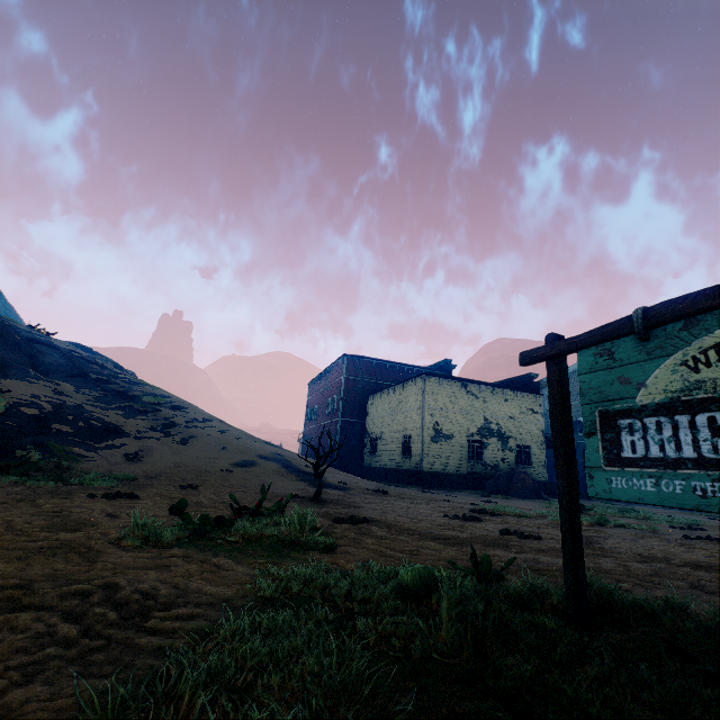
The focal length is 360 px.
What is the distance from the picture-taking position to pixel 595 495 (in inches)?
103

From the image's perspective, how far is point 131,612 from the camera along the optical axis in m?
2.33

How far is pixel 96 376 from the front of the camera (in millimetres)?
19078

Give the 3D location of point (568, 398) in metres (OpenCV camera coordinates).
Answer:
(1.80, 0.34, 3.11)

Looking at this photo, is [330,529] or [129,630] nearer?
[129,630]

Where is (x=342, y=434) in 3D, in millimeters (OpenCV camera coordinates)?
(-1586, 6806, 32750)

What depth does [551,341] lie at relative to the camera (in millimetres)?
3262

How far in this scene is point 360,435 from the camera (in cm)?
3331

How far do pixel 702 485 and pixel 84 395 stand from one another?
67.7ft

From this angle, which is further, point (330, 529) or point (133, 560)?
point (330, 529)

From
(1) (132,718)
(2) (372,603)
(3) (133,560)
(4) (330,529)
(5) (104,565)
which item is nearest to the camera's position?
(1) (132,718)

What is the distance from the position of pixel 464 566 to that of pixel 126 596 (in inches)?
131

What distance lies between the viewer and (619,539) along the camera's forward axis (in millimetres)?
7062

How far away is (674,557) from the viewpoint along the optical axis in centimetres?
570

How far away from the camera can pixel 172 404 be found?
20.1 m

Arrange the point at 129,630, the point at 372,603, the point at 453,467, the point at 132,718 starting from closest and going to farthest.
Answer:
1. the point at 132,718
2. the point at 129,630
3. the point at 372,603
4. the point at 453,467

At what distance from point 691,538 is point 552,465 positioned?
3701cm

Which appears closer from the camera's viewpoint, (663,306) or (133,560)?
(663,306)

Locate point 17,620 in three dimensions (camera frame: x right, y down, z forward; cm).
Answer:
(-196, 149, 205)

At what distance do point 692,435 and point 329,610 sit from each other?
8.55ft

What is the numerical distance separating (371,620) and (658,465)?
2108 millimetres

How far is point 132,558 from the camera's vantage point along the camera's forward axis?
340cm

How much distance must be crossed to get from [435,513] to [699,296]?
26.2 feet
